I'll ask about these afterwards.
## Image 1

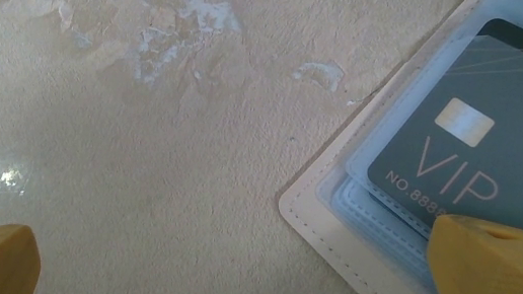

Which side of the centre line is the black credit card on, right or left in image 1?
right
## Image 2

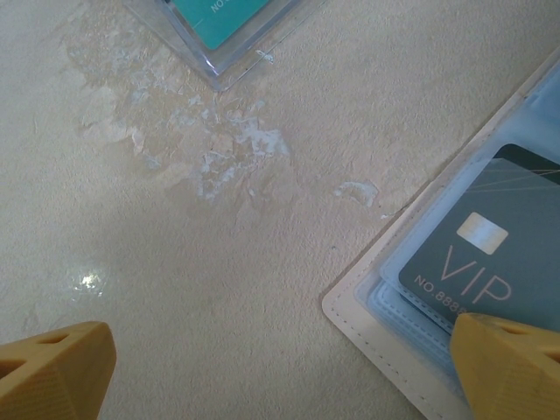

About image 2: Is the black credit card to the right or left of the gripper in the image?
right
